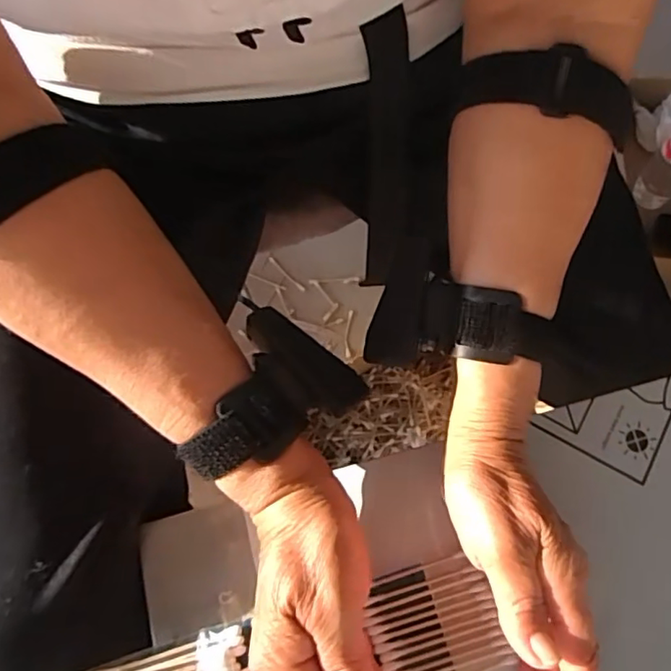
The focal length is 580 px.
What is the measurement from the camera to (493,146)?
26.3 cm

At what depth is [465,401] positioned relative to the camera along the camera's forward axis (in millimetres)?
280

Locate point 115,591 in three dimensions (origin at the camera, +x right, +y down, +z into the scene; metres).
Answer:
(-0.113, 0.138, 0.324)

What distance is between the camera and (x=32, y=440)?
0.990 feet

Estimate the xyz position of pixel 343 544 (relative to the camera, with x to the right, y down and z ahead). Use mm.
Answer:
(5, 94, 253)

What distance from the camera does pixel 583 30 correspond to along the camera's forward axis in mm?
235

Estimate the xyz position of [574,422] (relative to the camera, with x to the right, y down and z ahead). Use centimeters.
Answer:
(14.9, 5.4, 33.2)

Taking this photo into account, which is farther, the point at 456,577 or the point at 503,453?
the point at 456,577

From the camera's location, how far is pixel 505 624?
238 millimetres

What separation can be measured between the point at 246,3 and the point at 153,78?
0.369 ft

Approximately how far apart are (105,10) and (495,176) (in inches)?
6.17

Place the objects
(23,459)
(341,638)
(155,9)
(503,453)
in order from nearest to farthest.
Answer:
1. (155,9)
2. (341,638)
3. (503,453)
4. (23,459)

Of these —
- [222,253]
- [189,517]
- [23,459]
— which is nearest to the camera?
[23,459]

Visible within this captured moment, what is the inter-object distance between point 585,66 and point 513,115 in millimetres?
35

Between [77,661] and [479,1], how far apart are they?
373 millimetres

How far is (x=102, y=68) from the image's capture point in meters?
0.295

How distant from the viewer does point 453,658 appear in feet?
0.960

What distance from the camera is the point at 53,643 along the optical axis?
299mm

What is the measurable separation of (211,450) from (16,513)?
10.6 centimetres

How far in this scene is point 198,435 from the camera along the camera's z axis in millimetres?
262

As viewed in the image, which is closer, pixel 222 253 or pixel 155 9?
pixel 155 9

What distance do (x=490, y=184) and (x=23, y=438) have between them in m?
0.249

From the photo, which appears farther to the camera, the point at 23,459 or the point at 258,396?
the point at 23,459
